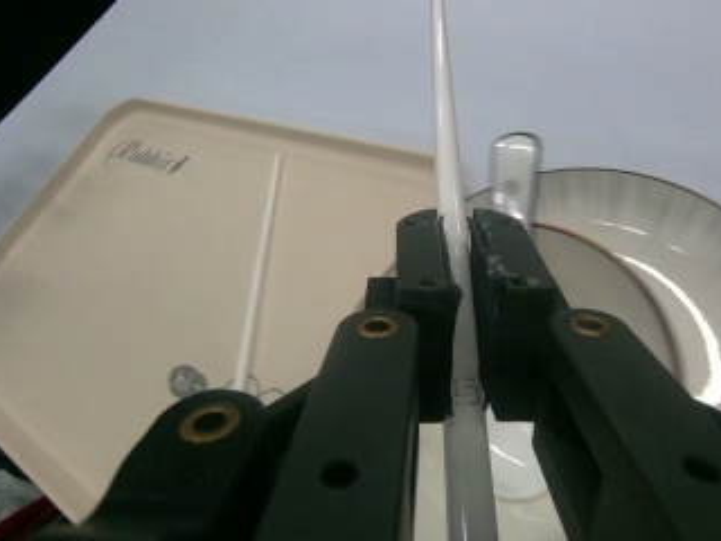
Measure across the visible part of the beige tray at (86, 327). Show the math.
Actual size ≈ 27.5 cm
Edge pixels: (21, 462), (306, 131)
Size in pixels = √((306 − 21)² + (462 − 131)²) = 437 px
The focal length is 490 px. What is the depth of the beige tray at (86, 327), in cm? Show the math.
Depth = focal length × actual size / size in pixels = 490 × 27.5 / 437 = 30.8 cm
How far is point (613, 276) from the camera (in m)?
0.16
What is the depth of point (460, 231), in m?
0.11
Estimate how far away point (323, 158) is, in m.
0.34
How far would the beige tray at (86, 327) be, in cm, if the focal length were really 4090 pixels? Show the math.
Depth = focal length × actual size / size in pixels = 4090 × 27.5 / 437 = 257.4 cm
